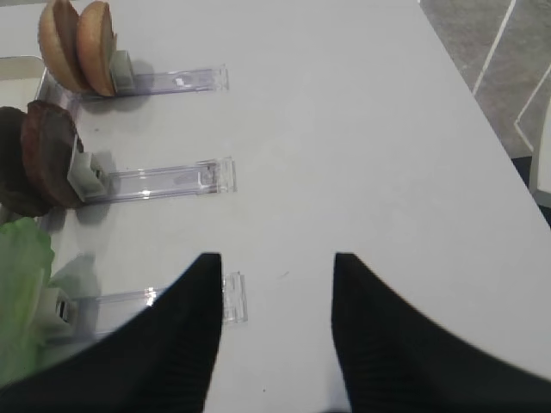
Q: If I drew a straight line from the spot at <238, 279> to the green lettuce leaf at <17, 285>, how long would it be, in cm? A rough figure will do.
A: roughly 15cm
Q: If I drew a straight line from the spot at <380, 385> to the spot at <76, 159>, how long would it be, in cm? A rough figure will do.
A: roughly 35cm
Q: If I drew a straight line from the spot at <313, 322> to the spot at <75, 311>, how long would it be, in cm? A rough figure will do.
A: roughly 18cm
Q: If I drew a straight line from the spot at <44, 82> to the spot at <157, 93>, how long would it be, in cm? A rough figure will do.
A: roughly 11cm
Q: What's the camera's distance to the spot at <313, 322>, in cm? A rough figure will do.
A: roughly 32cm
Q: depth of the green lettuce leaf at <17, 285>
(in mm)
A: roughly 269mm
